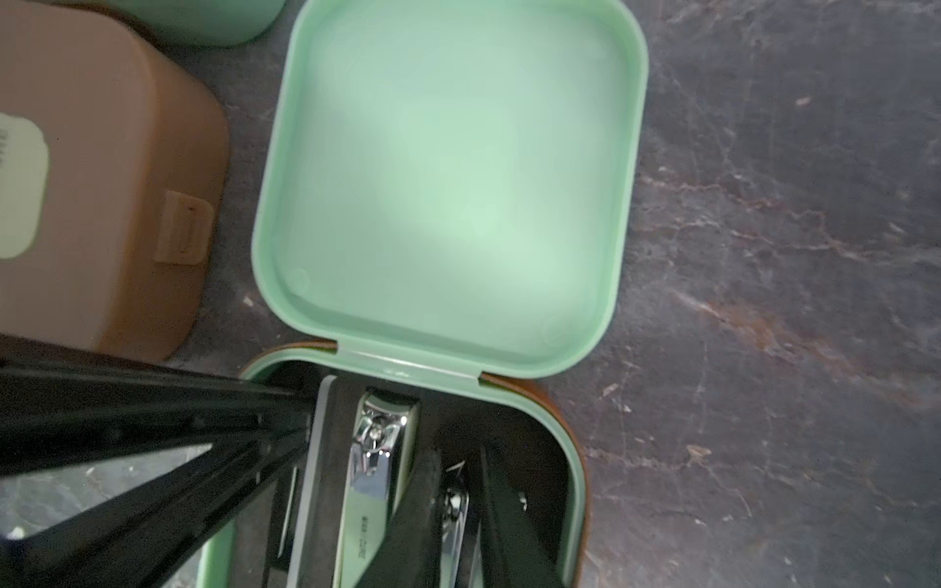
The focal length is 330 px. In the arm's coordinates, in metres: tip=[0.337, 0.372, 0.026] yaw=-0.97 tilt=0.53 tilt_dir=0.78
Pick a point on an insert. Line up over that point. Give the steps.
Insert: pixel (508, 423)
Spot straight below the gripper: (468, 456)
Error right in the picture ≈ 0.012 m
Error up in the picture ≈ 0.011 m
Picture right, in the arm's axes = (cos(yaw), sin(yaw)) = (cos(-0.97), sin(-0.97)) = (0.565, -0.825)
Picture up, in the arm's axes = (-sin(yaw), cos(yaw)) = (0.825, 0.565)
Move = error right × picture right + error up × picture up = 0.012 × (0.565, -0.825) + 0.011 × (0.825, 0.565) = (0.016, -0.004) m
New position = tip + move = (0.337, 0.372) + (0.016, -0.004) = (0.353, 0.368) m
Length of the move = √(0.016² + (-0.004)²) = 0.016 m
Already lined up (within 0.02 m)? 0.016 < 0.02, so yes
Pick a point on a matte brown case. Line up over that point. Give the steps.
Matte brown case: pixel (102, 178)
Spot straight below the gripper: (468, 456)
Error right in the picture ≈ -0.105 m
Error up in the picture ≈ 0.079 m
Picture right, in the arm's axes = (cos(yaw), sin(yaw)) = (cos(-0.97), sin(-0.97)) = (0.565, -0.825)
Picture up, in the arm's axes = (-sin(yaw), cos(yaw)) = (0.825, 0.565)
Move = error right × picture right + error up × picture up = -0.105 × (0.565, -0.825) + 0.079 × (0.825, 0.565) = (0.006, 0.131) m
New position = tip + move = (0.337, 0.372) + (0.006, 0.131) = (0.343, 0.503) m
Length of the move = √(0.006² + 0.131²) = 0.131 m
Already lined up (within 0.02 m)? 0.131 ≥ 0.02, so no
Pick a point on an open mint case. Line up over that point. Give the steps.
Open mint case: pixel (447, 178)
Spot straight below the gripper: (468, 456)
Error right in the picture ≈ -0.007 m
Error up in the picture ≈ 0.084 m
Picture right, in the arm's axes = (cos(yaw), sin(yaw)) = (cos(-0.97), sin(-0.97)) = (0.565, -0.825)
Picture up, in the arm's axes = (-sin(yaw), cos(yaw)) = (0.825, 0.565)
Move = error right × picture right + error up × picture up = -0.007 × (0.565, -0.825) + 0.084 × (0.825, 0.565) = (0.065, 0.053) m
New position = tip + move = (0.337, 0.372) + (0.065, 0.053) = (0.402, 0.425) m
Length of the move = √(0.065² + 0.053²) = 0.084 m
Already lined up (within 0.02 m)? 0.084 ≥ 0.02, so no
